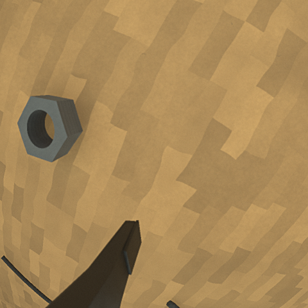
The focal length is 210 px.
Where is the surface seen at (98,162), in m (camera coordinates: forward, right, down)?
(0.117, -0.032, 0.005)

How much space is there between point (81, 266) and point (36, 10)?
188 mm

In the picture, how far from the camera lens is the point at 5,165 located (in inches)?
5.24

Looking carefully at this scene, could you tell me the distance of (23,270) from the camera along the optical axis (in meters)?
0.17

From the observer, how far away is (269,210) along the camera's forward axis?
0.356ft

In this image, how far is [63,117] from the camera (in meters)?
0.10

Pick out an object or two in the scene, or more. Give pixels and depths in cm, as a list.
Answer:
- nut [38, 130]: 11.1 cm

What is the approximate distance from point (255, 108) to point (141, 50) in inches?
2.57

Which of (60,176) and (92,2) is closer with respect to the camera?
(92,2)

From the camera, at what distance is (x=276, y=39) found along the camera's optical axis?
3.25 inches

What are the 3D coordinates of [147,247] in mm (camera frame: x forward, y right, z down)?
(129, -6, 62)

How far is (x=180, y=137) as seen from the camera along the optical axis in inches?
4.16

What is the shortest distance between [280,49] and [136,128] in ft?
0.29

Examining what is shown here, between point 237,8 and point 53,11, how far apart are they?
0.350 ft

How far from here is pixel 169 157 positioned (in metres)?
0.11

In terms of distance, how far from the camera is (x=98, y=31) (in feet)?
0.32

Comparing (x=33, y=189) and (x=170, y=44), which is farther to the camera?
(x=33, y=189)
